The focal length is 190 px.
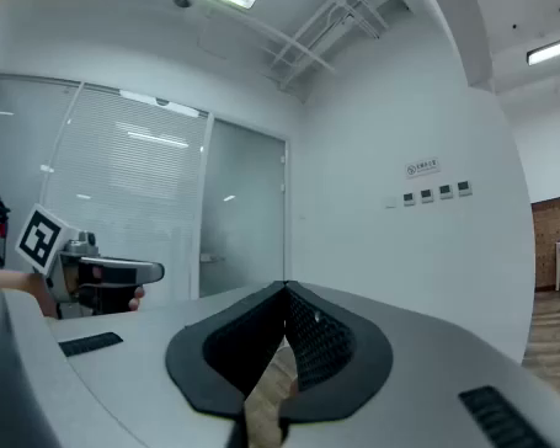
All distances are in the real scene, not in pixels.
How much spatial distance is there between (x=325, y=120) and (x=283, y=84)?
0.794m

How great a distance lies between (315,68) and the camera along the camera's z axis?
1.993m

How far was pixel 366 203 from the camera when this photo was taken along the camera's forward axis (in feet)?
4.777

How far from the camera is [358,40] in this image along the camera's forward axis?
1406 mm

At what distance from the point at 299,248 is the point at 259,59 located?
2454mm

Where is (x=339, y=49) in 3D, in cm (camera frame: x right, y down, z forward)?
(77.1, -217.1, 166.2)

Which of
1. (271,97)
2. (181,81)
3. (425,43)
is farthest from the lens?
(271,97)

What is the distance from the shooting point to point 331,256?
172.6cm

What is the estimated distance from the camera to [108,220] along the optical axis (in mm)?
1086

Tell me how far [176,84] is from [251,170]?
3.813 feet

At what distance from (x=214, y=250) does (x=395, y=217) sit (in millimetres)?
1481

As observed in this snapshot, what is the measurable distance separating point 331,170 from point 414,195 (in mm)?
851

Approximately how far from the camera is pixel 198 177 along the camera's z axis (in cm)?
148.8

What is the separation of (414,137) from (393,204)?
1.763 ft

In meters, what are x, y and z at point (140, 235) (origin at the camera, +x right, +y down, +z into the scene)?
(-1.045, 0.122, 1.226)

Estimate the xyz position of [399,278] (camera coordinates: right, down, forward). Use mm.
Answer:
(842, 415, 1199)

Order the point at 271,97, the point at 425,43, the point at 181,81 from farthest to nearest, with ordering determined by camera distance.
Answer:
1. the point at 271,97
2. the point at 181,81
3. the point at 425,43

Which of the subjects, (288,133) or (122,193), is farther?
(288,133)

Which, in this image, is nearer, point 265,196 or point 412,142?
point 412,142

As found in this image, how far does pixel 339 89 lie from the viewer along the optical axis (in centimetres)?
169.4

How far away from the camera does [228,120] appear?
164.5 centimetres

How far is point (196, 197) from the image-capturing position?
1476 mm

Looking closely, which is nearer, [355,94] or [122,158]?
[122,158]
